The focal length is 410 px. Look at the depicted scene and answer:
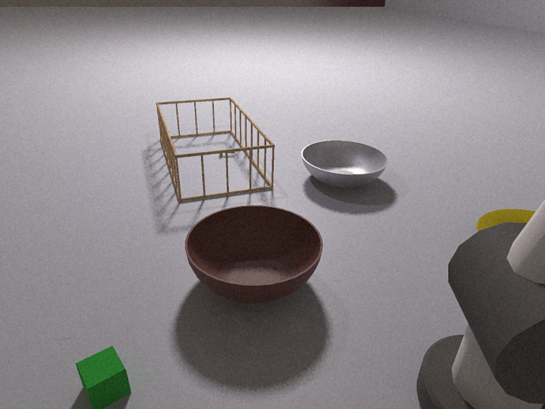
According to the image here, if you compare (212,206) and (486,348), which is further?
(212,206)

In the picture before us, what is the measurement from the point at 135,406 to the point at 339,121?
971 millimetres

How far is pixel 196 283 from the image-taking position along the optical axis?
57.8 cm

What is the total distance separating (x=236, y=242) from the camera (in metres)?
0.63

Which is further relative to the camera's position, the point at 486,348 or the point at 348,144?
the point at 348,144

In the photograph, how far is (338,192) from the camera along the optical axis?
82.3 centimetres

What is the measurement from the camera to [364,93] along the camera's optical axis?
1.49m

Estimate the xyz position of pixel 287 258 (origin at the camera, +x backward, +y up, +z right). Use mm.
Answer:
(-613, -81, 23)

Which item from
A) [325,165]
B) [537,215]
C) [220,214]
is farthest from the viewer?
[325,165]

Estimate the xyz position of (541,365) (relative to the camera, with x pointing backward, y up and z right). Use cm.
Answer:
(-30.9, -12.2, 20.4)

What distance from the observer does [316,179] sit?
2.858ft

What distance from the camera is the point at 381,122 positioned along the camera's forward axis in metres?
1.21

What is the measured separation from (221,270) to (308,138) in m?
0.58

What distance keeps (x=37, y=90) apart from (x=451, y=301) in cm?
146.2

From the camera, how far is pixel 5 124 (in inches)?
43.89

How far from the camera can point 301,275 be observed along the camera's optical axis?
0.50 meters

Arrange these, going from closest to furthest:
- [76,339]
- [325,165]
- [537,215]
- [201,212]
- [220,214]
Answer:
[537,215] < [76,339] < [220,214] < [201,212] < [325,165]

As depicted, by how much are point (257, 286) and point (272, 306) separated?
79mm

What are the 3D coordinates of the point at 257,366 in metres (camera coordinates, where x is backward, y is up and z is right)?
(-0.460, -0.183, -0.017)

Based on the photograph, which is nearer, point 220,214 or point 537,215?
point 537,215

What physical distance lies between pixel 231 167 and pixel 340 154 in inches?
9.79

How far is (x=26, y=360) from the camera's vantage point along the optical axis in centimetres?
46.0

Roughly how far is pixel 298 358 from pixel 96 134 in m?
0.85
